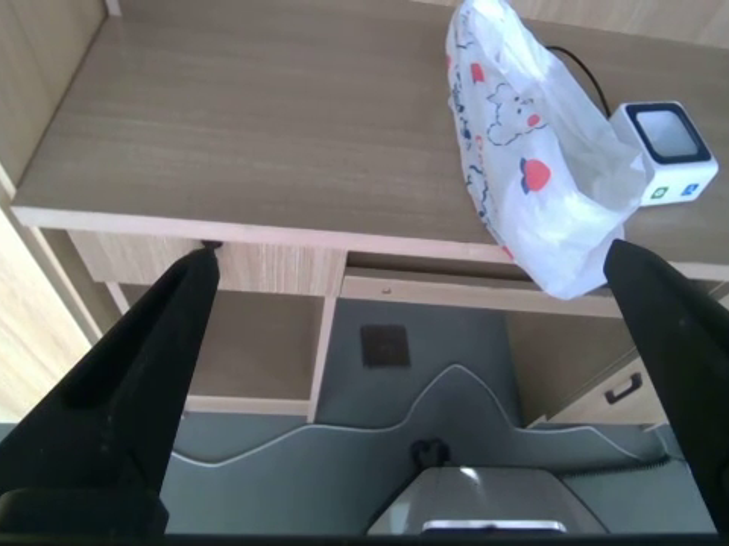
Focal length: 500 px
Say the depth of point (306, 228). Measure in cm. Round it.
Estimated at 49 cm.

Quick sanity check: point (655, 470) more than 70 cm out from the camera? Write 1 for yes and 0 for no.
1

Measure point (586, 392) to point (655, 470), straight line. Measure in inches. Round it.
~17 in

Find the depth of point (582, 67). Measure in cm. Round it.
Point (582, 67) sits about 70 cm away.

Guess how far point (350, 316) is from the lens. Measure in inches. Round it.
49 in or so.

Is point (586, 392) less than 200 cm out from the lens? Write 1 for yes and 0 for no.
1

